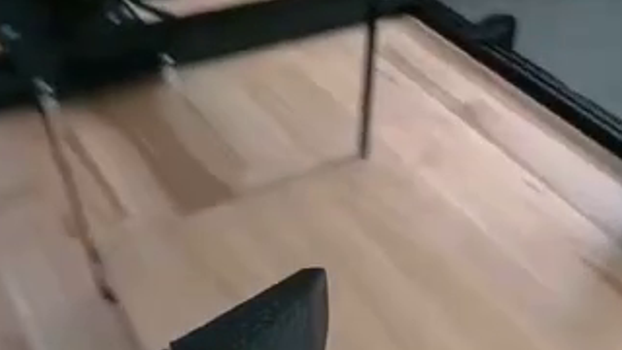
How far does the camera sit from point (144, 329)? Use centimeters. The depth is 38.0cm.
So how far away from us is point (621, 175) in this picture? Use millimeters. That's 557mm.
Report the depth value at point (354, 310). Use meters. Looks like 0.386m.
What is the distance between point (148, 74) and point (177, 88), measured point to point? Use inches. About 1.3in, straight-line.
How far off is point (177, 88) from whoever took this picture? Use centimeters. Its depth is about 65.6cm.
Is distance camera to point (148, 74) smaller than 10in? no
